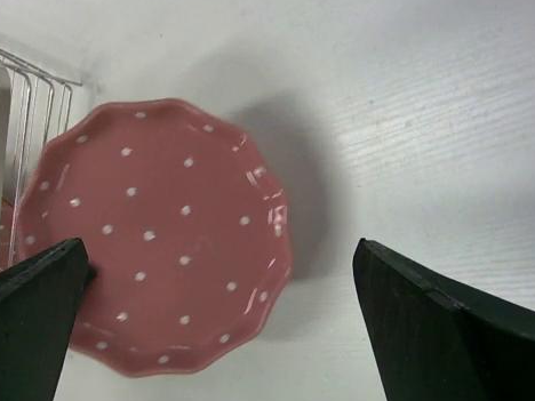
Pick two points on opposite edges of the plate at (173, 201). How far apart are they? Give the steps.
True size ≈ 18.3 cm
Opposite edges: (87, 118), (227, 351)
Size in pixels = √((227 − 87)² + (351 − 118)²) = 272 px
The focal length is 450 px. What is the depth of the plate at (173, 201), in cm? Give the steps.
Depth = focal length × true size / size in pixels = 450 × 18.3 / 272 = 30.3 cm
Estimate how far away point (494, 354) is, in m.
0.07
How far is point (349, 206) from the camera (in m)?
0.33
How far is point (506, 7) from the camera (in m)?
0.25
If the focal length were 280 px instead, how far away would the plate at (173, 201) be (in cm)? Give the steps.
Depth = focal length × true size / size in pixels = 280 × 18.3 / 272 = 18.8 cm
